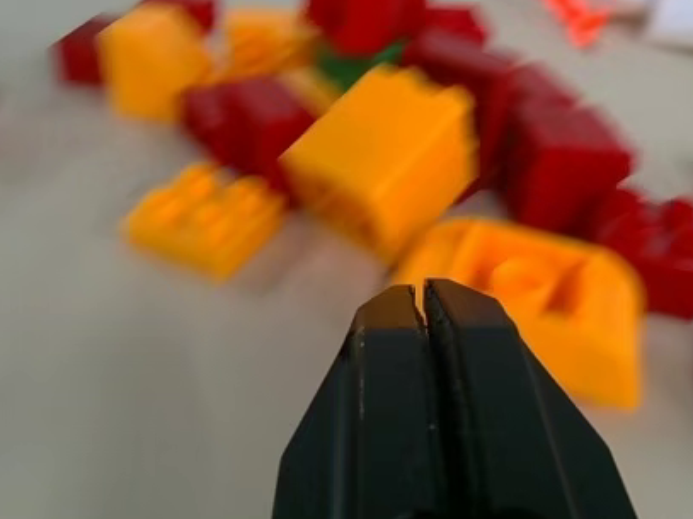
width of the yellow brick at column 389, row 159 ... 4.9 centimeters
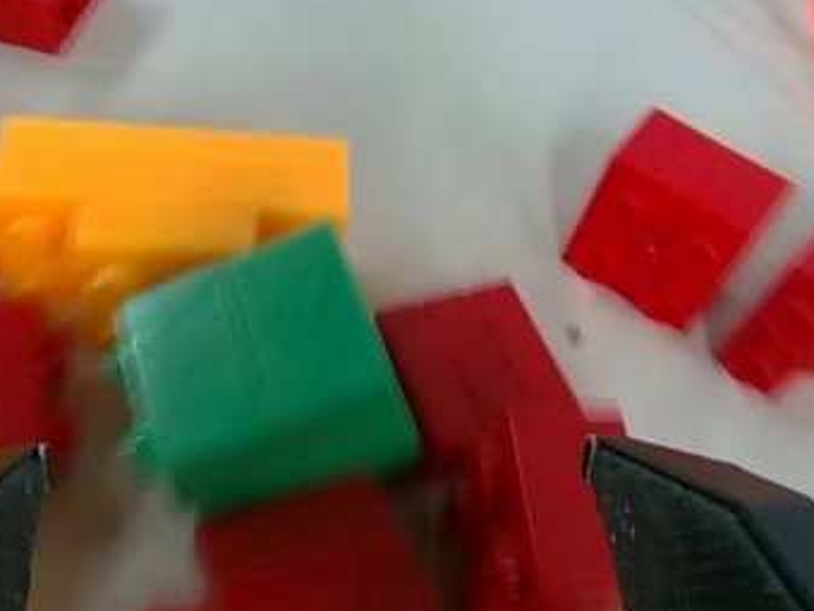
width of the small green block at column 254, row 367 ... 3.9 centimeters
